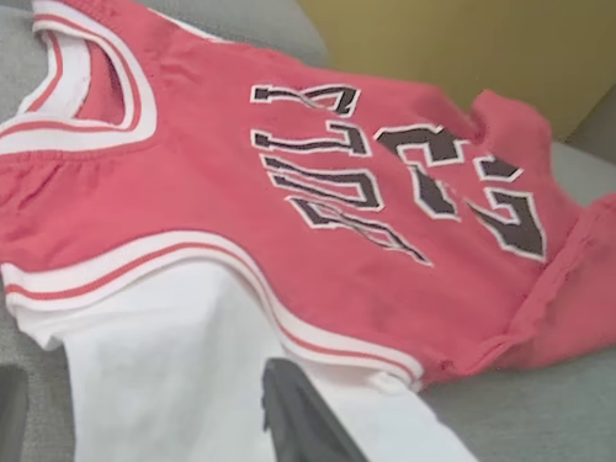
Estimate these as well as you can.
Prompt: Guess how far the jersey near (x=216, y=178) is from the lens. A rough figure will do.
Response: Close to 26cm.

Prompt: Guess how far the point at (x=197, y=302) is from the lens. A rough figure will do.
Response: Close to 16cm.

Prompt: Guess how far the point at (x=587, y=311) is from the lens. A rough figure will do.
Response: Close to 32cm.

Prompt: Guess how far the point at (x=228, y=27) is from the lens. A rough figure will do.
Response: Close to 64cm.

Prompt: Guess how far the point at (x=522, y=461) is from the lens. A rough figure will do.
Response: Close to 23cm.

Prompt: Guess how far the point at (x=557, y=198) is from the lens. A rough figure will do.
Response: Close to 38cm.

